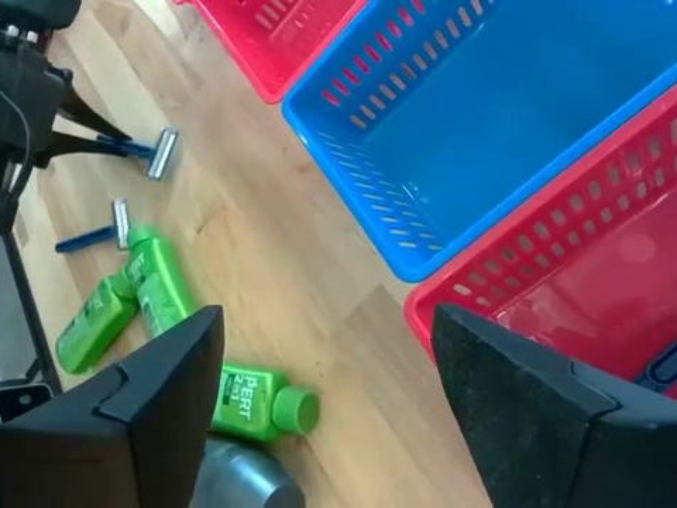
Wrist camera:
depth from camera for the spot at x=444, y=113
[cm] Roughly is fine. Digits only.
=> 24
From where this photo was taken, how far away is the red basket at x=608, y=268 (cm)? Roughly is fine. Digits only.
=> 19
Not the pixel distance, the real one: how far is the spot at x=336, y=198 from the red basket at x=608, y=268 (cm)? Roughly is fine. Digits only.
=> 14
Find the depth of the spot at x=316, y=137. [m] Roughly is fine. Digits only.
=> 0.21
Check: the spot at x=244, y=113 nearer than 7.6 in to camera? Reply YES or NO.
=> NO
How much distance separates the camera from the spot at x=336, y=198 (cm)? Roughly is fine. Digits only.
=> 26
